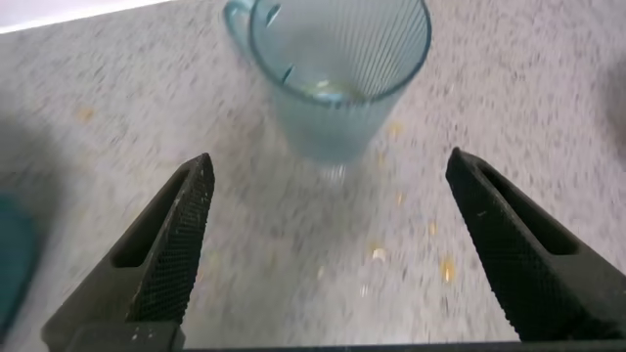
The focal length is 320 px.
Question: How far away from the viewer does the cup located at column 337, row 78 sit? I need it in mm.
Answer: Around 244mm.

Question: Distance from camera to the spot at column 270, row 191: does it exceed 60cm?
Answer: No.

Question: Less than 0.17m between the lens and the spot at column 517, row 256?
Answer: Yes.

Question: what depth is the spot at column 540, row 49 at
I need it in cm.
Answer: It's 25.9cm away.

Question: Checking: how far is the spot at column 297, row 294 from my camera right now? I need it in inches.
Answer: It's about 8.3in away.

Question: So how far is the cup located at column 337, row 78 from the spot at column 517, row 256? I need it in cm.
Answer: It comes to 19.1cm.

